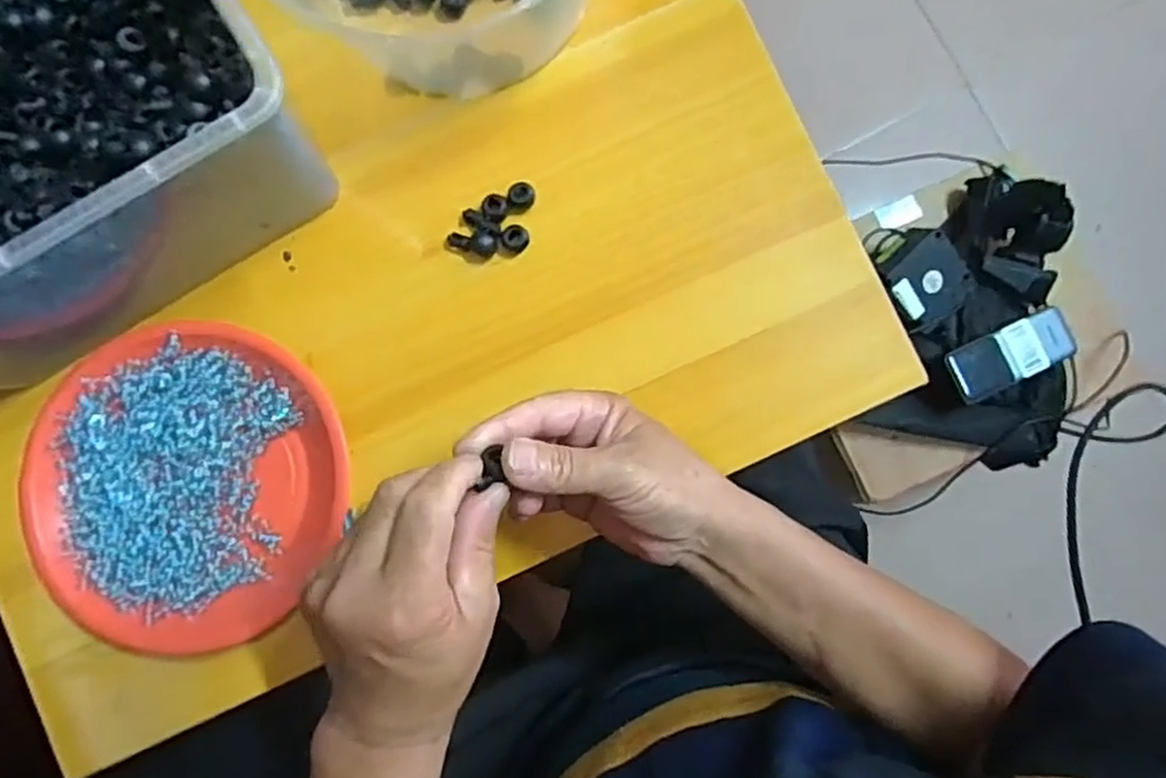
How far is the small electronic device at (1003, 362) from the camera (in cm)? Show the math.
Edge pixels: (955, 385), (1069, 328)
Real span ≈ 12.2 cm
Apparent span = √((1069 − 955)² + (385 − 328)²) = 127 px
Focal length ≈ 710 px
Depth = focal length × real span / apparent span = 710 × 12.2 / 127 = 68.2 cm
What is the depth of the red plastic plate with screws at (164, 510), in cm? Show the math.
Edge pixels: (185, 320), (185, 659)
Real span ≈ 20.7 cm
Apparent span = 659 − 320 = 339 px
Depth = focal length × real span / apparent span = 710 × 20.7 / 339 = 43.4 cm
